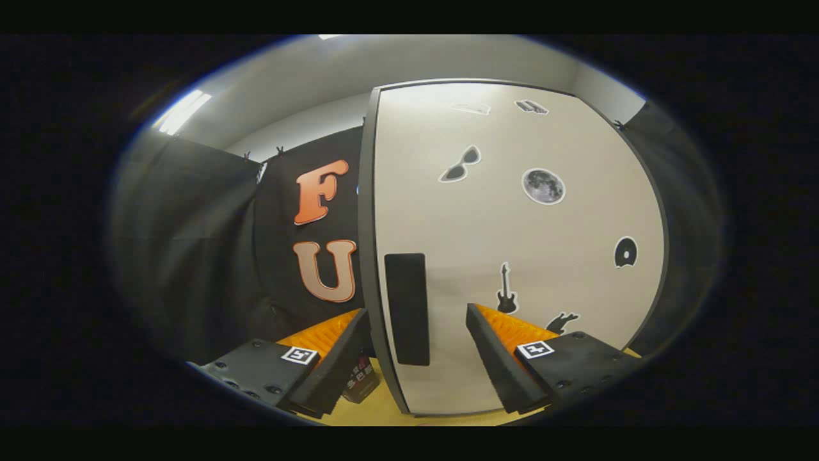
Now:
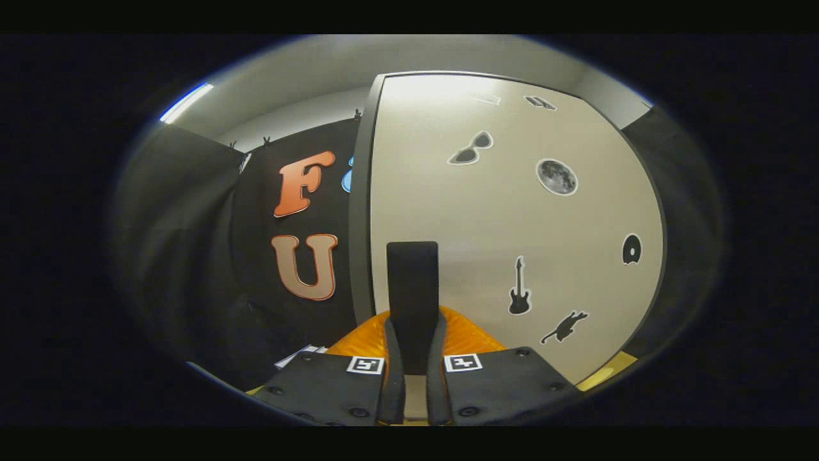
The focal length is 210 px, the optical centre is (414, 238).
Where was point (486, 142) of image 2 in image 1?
[474, 157]
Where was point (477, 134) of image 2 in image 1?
[466, 150]
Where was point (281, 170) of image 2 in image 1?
[298, 179]
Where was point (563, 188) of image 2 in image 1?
[549, 197]
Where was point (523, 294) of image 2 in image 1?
[510, 296]
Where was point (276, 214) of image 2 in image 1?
[296, 221]
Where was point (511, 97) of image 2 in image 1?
[501, 104]
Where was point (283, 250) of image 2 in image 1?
[304, 255]
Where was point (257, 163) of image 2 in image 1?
[273, 173]
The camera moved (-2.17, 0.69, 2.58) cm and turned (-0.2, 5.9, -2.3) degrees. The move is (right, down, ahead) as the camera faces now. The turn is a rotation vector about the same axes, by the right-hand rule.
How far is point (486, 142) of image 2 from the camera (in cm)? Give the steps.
Same point in image 1: (474, 157)
Lens distortion: too large to triangulate
Depth ≈ 16.6 cm
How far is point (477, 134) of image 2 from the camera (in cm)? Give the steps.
Same point in image 1: (466, 150)
Lens distortion: too large to triangulate
Depth ≈ 16.8 cm
